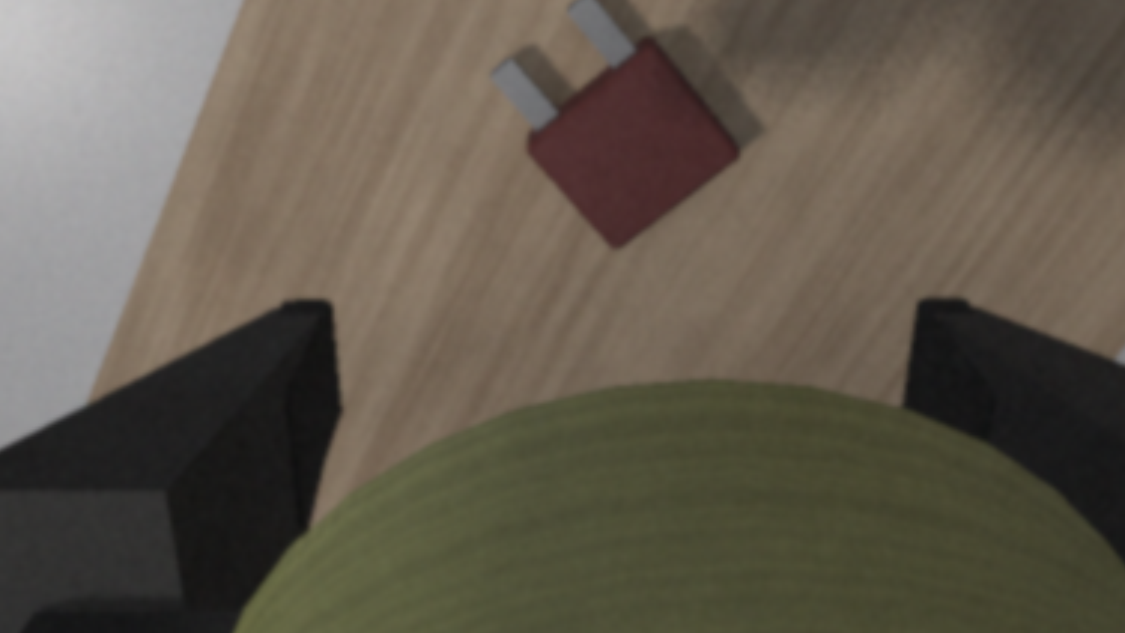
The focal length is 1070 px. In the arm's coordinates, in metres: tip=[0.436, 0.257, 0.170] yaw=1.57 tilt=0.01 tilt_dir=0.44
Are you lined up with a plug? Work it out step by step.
Plug: pixel (622, 132)
Going straight down, the gripper lands at: (592, 140)
Error right in the picture ≈ 0.007 m
Error up in the picture ≈ 0.002 m
Picture right, in the arm's axes = (cos(yaw), sin(yaw)) = (cos(1.57), sin(1.57)) = (0.001, 1.000)
Picture up, in the arm's axes = (-sin(yaw), cos(yaw)) = (-1.000, 0.001)
Move = error right × picture right + error up × picture up = 0.007 × (0.001, 1.000) + 0.002 × (-1.000, 0.001) = (-0.002, 0.007) m
New position = tip + move = (0.436, 0.257) + (-0.002, 0.007) = (0.434, 0.264) m
Distance to move = √((-0.002)² + 0.007²) = 0.007 m
Lined up (within 0.02 m)? 0.007 < 0.02, so yes
